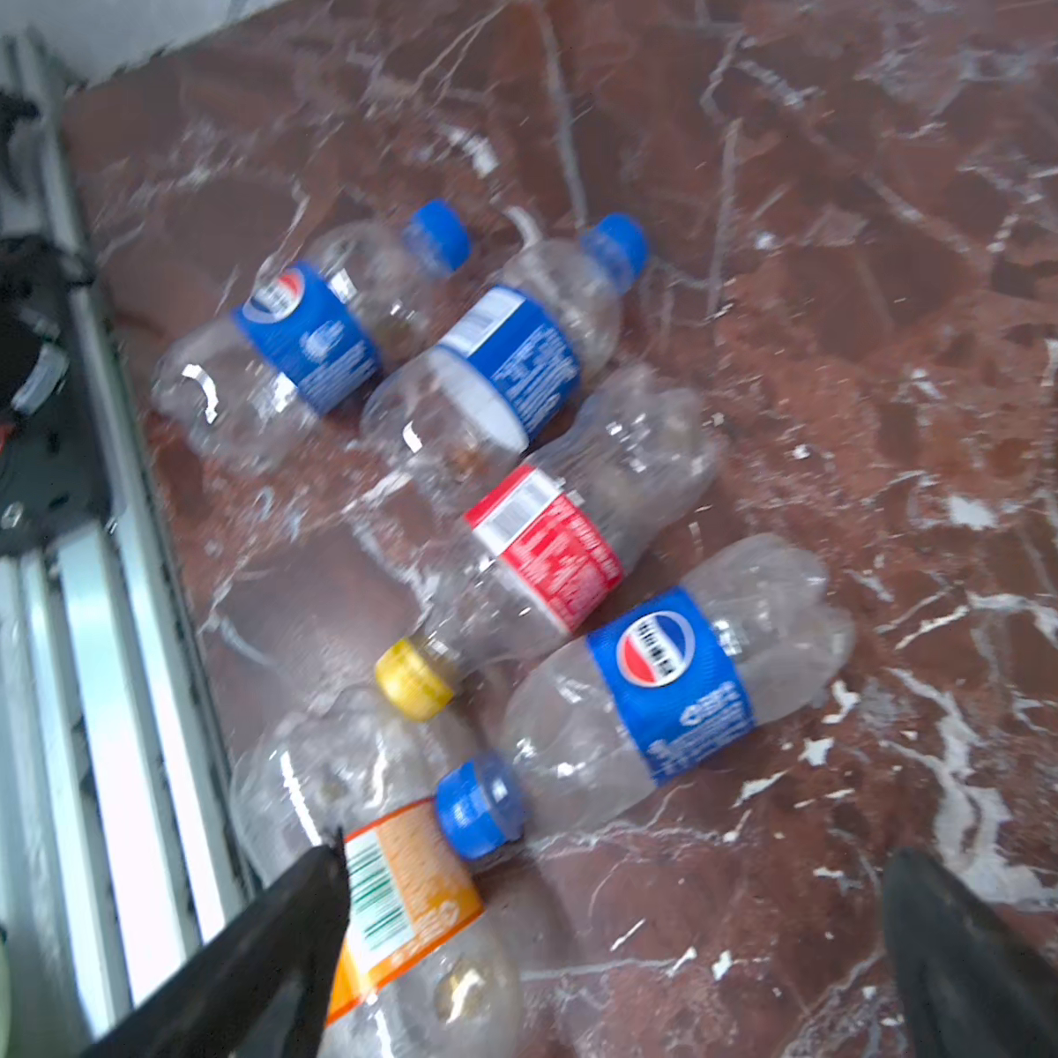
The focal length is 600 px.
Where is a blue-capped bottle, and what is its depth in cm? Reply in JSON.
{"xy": [332, 321], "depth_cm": 26.9}
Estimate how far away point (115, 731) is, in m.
0.264
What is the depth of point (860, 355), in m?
0.301
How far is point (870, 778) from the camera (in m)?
0.236
